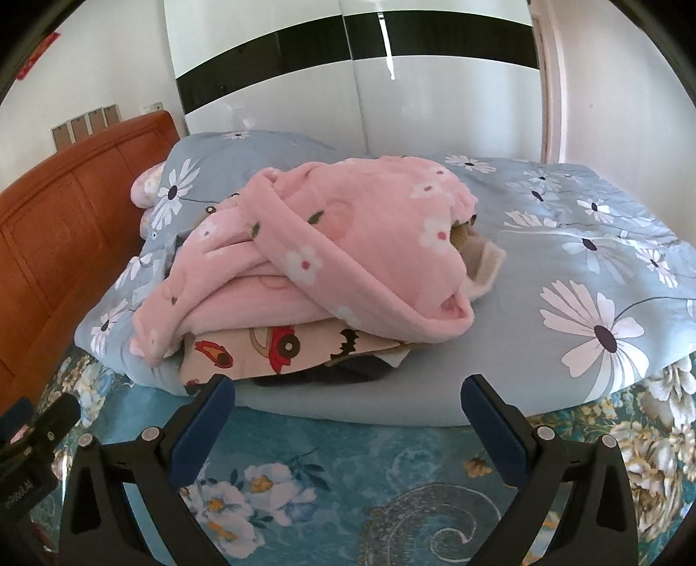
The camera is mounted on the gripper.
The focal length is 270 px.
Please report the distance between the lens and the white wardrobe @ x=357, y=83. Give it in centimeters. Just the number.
118.5
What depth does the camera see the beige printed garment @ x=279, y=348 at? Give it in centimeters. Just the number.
28.7
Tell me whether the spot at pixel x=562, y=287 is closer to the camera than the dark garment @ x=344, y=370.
nope
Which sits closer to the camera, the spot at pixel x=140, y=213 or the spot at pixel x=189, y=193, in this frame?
spot at pixel x=189, y=193
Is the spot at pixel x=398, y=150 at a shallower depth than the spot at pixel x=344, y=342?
nope
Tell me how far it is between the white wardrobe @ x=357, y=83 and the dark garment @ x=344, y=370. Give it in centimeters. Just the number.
156.8
